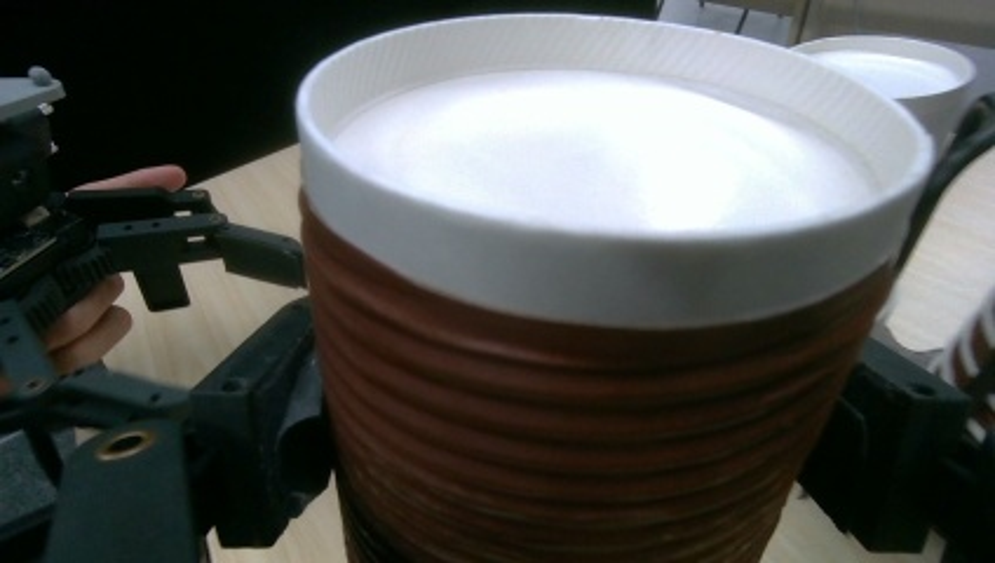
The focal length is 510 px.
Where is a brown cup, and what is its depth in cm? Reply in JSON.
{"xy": [585, 376], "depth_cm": 4.6}
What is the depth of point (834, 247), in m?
0.044
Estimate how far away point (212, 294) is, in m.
0.349
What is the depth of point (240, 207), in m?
0.432
